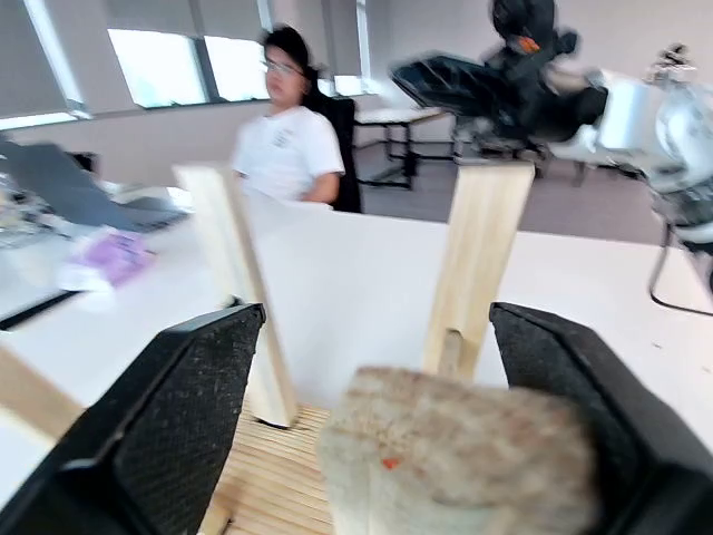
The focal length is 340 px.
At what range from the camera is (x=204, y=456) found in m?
0.069

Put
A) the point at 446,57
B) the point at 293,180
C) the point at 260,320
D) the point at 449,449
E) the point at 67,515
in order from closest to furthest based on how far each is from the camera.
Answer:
the point at 67,515 → the point at 449,449 → the point at 260,320 → the point at 446,57 → the point at 293,180

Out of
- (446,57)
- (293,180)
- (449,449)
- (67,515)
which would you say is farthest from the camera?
(293,180)

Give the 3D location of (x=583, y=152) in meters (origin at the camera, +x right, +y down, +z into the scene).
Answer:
(0.188, -0.121, 0.297)

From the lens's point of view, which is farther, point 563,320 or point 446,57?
point 446,57

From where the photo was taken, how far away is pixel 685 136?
0.253 meters

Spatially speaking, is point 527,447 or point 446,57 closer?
point 527,447

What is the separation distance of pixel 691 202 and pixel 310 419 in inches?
15.13

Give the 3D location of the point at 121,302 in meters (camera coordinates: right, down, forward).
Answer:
(-0.406, 0.021, 0.557)

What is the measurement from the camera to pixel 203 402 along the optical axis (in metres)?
0.068

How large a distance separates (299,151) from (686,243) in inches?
49.15

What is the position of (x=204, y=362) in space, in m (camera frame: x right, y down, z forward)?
(-0.034, 0.015, 0.069)

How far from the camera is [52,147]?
69.3 centimetres

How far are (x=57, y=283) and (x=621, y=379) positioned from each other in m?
0.845

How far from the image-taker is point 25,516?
0.039 m

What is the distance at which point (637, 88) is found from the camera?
0.850ft

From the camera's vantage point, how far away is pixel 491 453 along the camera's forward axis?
6.4 centimetres

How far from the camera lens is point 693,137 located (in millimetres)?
251

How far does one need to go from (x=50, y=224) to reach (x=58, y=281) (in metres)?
0.448

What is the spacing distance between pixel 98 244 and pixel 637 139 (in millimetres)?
771

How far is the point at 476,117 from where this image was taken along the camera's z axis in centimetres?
28.9

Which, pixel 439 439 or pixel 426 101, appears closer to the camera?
pixel 439 439

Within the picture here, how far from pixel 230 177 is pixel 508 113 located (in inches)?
9.01
